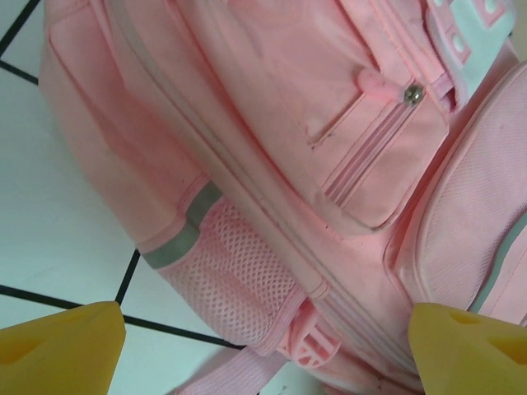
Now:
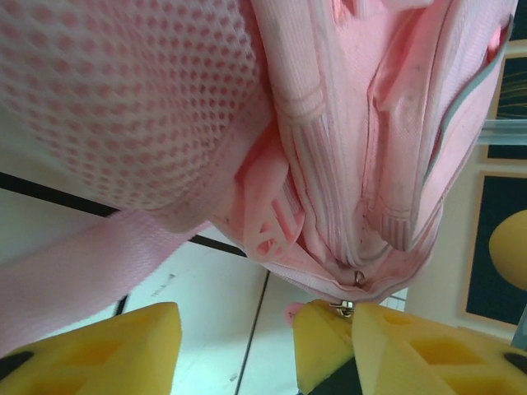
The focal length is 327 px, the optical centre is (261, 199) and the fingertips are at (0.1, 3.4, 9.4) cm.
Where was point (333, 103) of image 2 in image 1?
[337, 285]
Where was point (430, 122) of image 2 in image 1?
[423, 281]
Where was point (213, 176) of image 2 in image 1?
[276, 328]
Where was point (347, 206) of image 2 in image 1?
[381, 333]
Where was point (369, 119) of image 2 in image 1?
[389, 277]
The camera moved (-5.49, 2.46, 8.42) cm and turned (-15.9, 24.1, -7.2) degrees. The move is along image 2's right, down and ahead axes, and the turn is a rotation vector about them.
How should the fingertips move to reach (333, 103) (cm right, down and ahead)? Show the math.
Match in image 1: (337, 285)
Lens distortion: small
Corrected for the turn = (337, 285) rotated by (15.9, -24.1, 7.2) degrees = (191, 191)
Disparity in x = 191 - 333 = -142 px
Pixels from centre = 191 - 261 = -70 px
Depth = (focal length * move right - pixels from centre * move ahead) / disparity = (327 * (-5.49) - (-70) * 8.42) / (-142) = (-1795.23 - (-589.4)) / (-142) = -1205.83 / (-142) = 8.5 cm
Right of the camera = (x - centre x) * depth / focal length = (333 - 261) * 8.5 / 327 = 1.9 cm
Down from the camera = (y - centre y) * depth / focal length = (103 - 199) * 8.5 / 327 = -2.5 cm
Offset = (right, down, depth) - fingertips = (1.9, -2.5, 8.5) - (0.1, 3.4, 9.4) = (1.8, -5.9, -0.9) cm
Would the fingertips close on that exact spot? no
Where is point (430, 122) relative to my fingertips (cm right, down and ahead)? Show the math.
Match in image 1: (423, 281)
Lens distortion: small
Corrected for the turn = (423, 281) rotated by (15.9, -24.1, 7.2) degrees = (267, 193)
Disparity in x = 267 - 430 = -163 px
Pixels from centre = 267 - 261 = 6 px
Depth = (focal length * move right - pixels from centre * move ahead) / disparity = (327 * (-5.49) - 6 * 8.42) / (-163) = (-1795.23 - 50.52) / (-163) = -1845.75 / (-163) = 11.3 cm
Right of the camera = (x - centre x) * depth / focal length = (430 - 261) * 11.3 / 327 = 5.8 cm
Down from the camera = (y - centre y) * depth / focal length = (122 - 199) * 11.3 / 327 = -2.7 cm
Offset = (right, down, depth) - fingertips = (5.8, -2.7, 11.3) - (0.1, 3.4, 9.4) = (5.7, -6.1, 1.9) cm
Would the fingertips close on that exact spot? no
